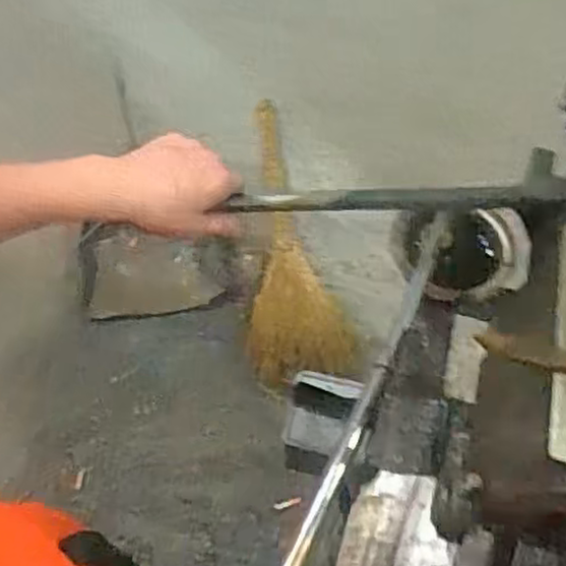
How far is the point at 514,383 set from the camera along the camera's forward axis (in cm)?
77.0

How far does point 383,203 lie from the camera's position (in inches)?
24.36

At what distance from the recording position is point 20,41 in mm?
1777

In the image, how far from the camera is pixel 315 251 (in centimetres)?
165.3

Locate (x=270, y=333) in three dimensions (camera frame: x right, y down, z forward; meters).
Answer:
(-0.027, 0.110, 1.576)

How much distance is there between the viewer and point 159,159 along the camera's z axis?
0.542 meters

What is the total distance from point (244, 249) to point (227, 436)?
43.2 centimetres

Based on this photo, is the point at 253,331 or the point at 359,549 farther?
the point at 253,331

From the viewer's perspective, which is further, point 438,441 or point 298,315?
point 298,315

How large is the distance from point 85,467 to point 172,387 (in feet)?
0.756

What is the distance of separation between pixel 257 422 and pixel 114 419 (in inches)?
11.53

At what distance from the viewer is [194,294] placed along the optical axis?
1632 mm

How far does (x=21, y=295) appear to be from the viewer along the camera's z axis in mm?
1533

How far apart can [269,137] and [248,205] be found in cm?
128.7

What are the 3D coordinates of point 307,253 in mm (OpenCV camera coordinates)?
(55, -68, 1637)

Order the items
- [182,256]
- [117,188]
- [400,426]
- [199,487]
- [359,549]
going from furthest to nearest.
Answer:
[182,256] → [199,487] → [400,426] → [359,549] → [117,188]

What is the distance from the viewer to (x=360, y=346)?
1.527 metres

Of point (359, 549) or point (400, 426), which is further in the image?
point (400, 426)

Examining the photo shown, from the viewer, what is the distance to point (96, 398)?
1.502m

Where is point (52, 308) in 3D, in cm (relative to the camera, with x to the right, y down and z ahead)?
(-49.1, 5.3, 154.2)

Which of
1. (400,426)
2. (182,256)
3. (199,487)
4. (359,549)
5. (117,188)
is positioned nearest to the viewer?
(117,188)

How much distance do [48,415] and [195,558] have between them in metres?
0.407

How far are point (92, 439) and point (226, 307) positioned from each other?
0.393 meters
